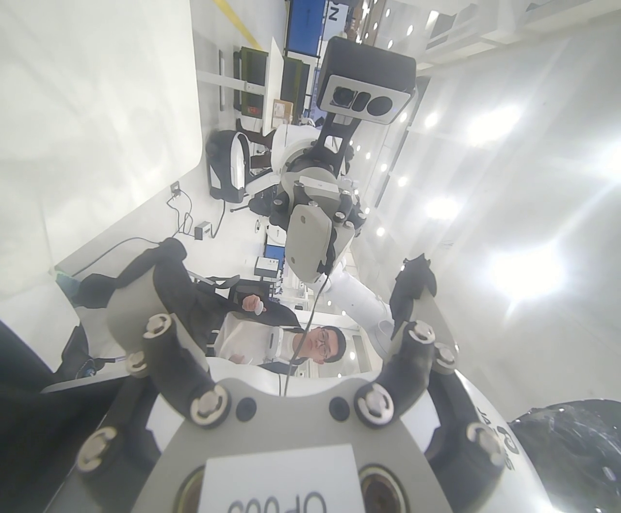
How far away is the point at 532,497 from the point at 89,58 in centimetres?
73.7

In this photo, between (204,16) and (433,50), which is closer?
(204,16)

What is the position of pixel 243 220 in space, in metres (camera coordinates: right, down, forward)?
(-1.016, -0.636, 3.992)

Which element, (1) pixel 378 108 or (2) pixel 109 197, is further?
(2) pixel 109 197

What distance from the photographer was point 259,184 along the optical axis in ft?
8.257

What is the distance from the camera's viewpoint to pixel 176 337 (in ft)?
0.235

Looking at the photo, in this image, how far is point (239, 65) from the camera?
8.252 feet

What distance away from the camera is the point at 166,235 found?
5.337 feet

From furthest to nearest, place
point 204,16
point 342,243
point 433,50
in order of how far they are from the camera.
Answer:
point 433,50, point 204,16, point 342,243

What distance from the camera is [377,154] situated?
5946 mm

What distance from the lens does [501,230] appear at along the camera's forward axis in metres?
3.454

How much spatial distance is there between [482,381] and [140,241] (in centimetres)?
491.0

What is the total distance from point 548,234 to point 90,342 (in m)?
4.942

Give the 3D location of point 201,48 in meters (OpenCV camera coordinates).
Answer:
(-0.767, -1.620, 1.701)

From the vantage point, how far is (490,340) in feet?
11.288

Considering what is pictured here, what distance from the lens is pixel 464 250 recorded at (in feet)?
12.825

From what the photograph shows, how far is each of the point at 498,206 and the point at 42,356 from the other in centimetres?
501.2

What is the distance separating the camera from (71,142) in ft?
0.715

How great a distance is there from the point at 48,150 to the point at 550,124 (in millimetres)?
5113

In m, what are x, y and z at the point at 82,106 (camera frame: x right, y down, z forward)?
(-0.224, -0.154, 0.225)

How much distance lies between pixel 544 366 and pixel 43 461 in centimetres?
462.2

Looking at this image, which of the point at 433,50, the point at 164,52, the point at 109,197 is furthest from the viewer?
the point at 433,50

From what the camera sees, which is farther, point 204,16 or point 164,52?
point 204,16
